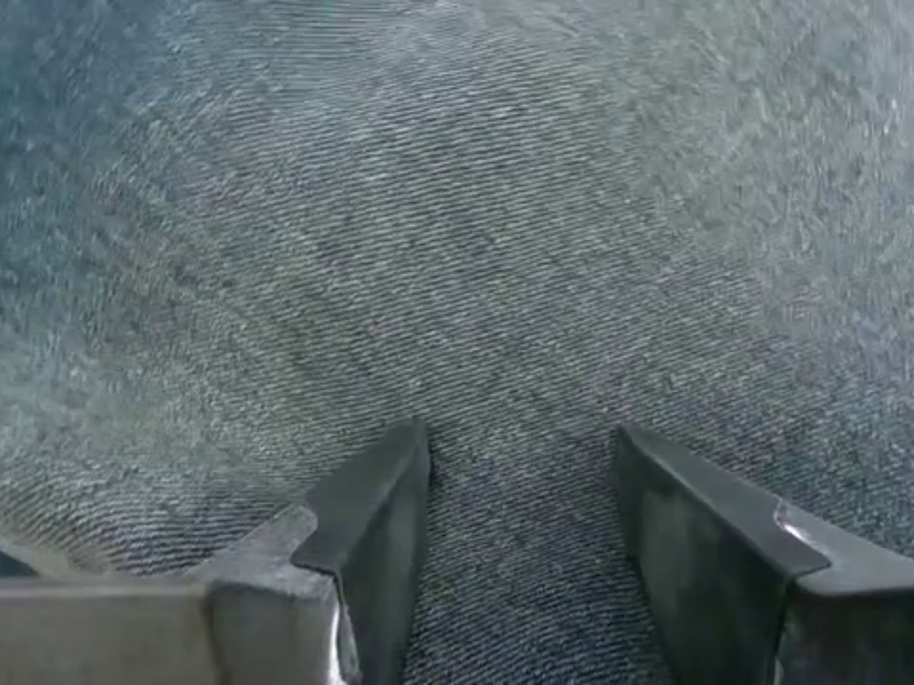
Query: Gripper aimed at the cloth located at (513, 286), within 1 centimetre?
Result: no
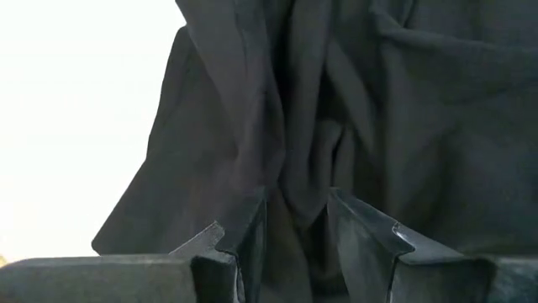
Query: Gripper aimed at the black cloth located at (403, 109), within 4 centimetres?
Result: no
